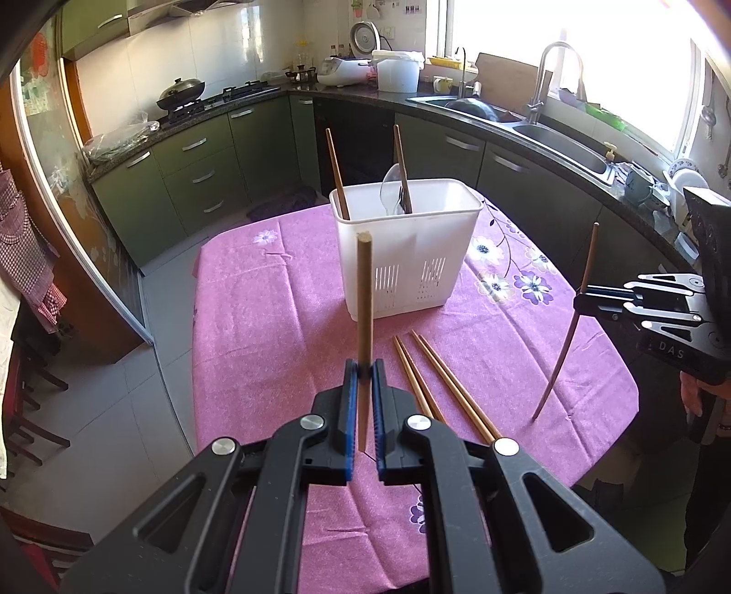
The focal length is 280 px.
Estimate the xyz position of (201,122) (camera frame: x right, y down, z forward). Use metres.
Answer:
(-0.878, -0.960, 1.118)

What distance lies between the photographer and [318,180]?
168.1 cm

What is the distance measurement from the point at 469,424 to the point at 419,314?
154mm

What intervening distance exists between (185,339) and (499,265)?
4.381 feet

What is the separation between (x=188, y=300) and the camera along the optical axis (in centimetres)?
130.7

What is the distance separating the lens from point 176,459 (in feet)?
2.64

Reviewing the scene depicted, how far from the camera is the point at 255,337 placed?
342 mm

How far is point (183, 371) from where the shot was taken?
3.461 feet

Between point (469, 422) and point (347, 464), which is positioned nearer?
point (347, 464)

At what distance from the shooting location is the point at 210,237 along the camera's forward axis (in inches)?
64.06

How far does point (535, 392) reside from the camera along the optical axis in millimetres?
283

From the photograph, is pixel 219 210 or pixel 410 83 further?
pixel 219 210

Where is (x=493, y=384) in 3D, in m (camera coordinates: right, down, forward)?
(0.154, 0.101, 0.295)

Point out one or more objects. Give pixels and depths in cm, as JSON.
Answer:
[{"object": "sink", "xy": [562, 142], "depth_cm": 78.1}, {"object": "white utensil holder", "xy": [407, 247], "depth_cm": 26.3}, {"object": "light wooden chopstick", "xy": [364, 297], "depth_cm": 10.9}]

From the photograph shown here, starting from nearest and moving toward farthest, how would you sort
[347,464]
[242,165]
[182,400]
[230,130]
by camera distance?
[347,464] < [182,400] < [230,130] < [242,165]

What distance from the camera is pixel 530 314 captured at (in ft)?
1.17

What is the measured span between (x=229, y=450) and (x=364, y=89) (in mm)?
1484

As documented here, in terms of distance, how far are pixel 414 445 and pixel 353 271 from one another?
21.7 cm
